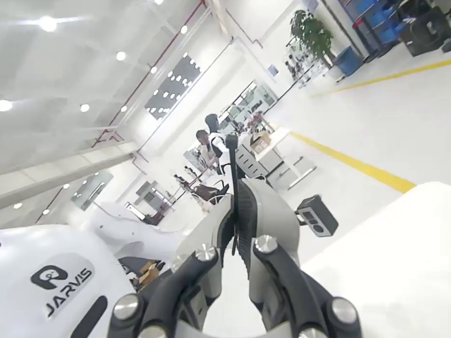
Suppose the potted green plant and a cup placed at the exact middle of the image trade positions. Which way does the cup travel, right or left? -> right
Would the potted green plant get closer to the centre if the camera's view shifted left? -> no
